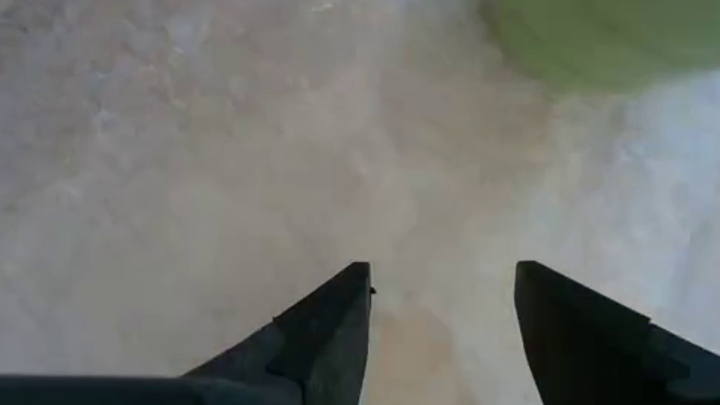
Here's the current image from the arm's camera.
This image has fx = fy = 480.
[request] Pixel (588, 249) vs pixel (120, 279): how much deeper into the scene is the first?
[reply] 1.2 inches
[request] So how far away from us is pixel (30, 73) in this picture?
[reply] 5.4 inches
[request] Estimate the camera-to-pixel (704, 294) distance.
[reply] 6.8 inches
